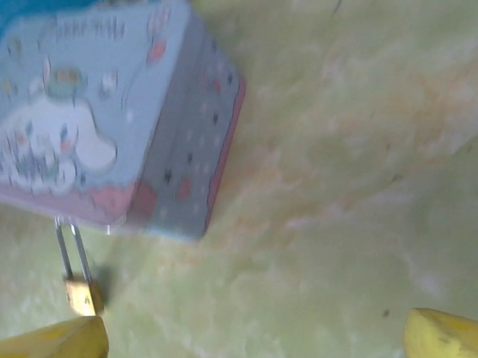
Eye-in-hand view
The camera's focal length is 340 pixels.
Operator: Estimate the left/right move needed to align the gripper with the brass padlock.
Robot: That's 11.6 centimetres to the left.
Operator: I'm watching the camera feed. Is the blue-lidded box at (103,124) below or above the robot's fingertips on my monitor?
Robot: In the image, the blue-lidded box at (103,124) is above the robot's fingertips.
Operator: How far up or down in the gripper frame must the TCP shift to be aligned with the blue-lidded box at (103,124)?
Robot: Jog 3.3 centimetres up.
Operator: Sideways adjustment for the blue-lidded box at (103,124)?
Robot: Best guess: 7.9 centimetres to the left.
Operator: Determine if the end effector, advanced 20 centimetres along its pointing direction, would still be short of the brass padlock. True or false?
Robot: false
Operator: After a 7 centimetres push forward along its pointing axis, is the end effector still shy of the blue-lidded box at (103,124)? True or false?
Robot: true
